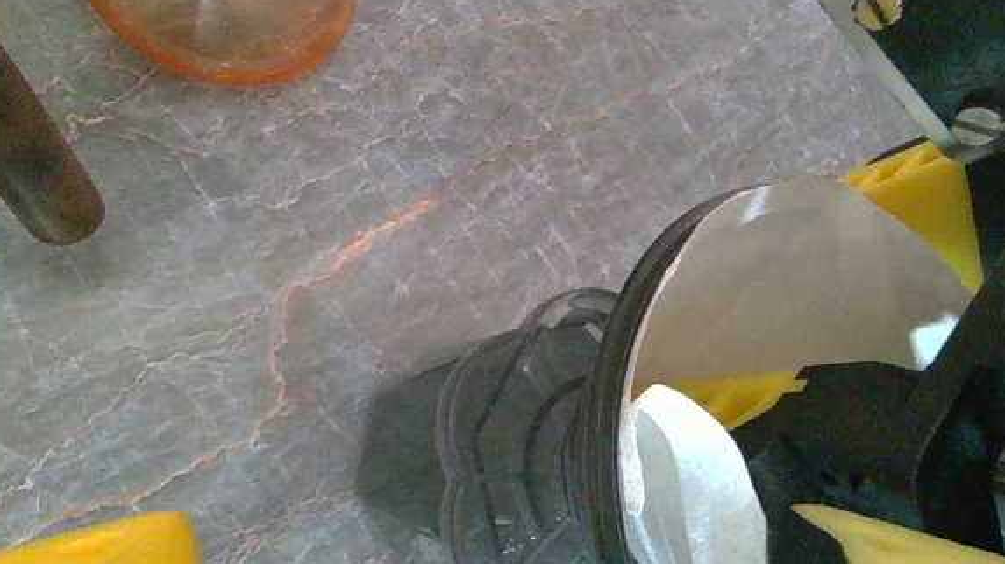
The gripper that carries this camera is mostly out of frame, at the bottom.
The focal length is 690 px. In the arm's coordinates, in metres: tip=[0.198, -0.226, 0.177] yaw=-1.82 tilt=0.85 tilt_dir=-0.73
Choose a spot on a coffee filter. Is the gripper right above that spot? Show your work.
Coffee filter: at (704, 533)
Where the gripper would land: (264, 510)
Gap right in the image ≈ 0.027 m
Gap up in the image ≈ 0.001 m
Image right, in the arm's axes = (cos(yaw), sin(yaw)) = (cos(-1.82), sin(-1.82)) = (-0.247, -0.969)
Image up, in the arm's axes = (-sin(yaw), cos(yaw)) = (0.969, -0.247)
Move = gap right × image right + gap up × image up = 0.027 × (-0.247, -0.969) + 0.001 × (0.969, -0.247) = (-0.006, -0.026) m
New position = tip + move = (0.198, -0.226) + (-0.006, -0.026) = (0.192, -0.252) m
Distance to move = √((-0.006)² + (-0.026)²) = 0.027 m
Lined up (within 0.02 m)? 0.027 ≥ 0.02, so no
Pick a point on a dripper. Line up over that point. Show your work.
Dripper: at (511, 463)
Where the gripper would land: (264, 510)
Gap right in the image ≈ 0.043 m
Gap up in the image ≈ 0.013 m
Image right, in the arm's axes = (cos(yaw), sin(yaw)) = (cos(-1.82), sin(-1.82)) = (-0.247, -0.969)
Image up, in the arm's axes = (-sin(yaw), cos(yaw)) = (0.969, -0.247)
Move = gap right × image right + gap up × image up = 0.043 × (-0.247, -0.969) + 0.013 × (0.969, -0.247) = (0.002, -0.045) m
New position = tip + move = (0.198, -0.226) + (0.002, -0.045) = (0.200, -0.271) m
Distance to move = √(0.002² + (-0.045)²) = 0.045 m
Already lined up (within 0.02 m)? 0.045 ≥ 0.02, so no
